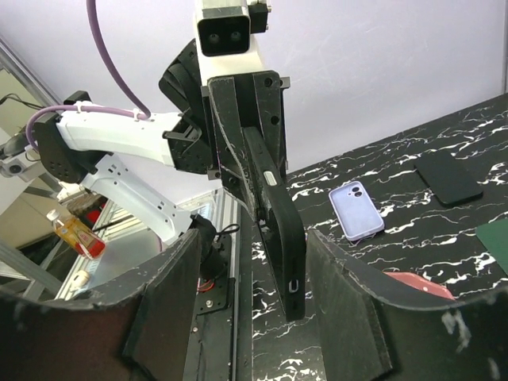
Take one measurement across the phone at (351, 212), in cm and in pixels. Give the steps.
True size: about 7.7 cm
Edge pixels: (338, 218), (373, 203)
Size in the image = sqrt((373 - 338)^2 + (218 - 203)^2) = 38 px
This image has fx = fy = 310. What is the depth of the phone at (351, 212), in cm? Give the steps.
Depth = focal length * true size / size in the image = 310 * 7.7 / 38 = 62.8 cm
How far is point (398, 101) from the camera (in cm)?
76.5
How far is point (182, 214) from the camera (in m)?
0.589
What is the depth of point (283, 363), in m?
0.483
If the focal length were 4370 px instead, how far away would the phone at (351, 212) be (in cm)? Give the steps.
Depth = focal length * true size / size in the image = 4370 * 7.7 / 38 = 885.5 cm
